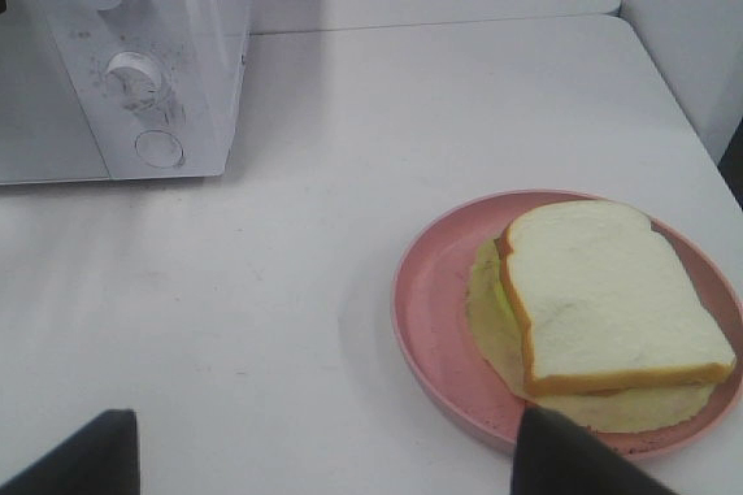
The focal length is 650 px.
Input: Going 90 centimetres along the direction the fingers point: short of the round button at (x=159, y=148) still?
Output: Nope.
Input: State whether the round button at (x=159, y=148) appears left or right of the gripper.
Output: Left.
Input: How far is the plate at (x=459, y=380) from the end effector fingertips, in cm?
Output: 29.2 centimetres.
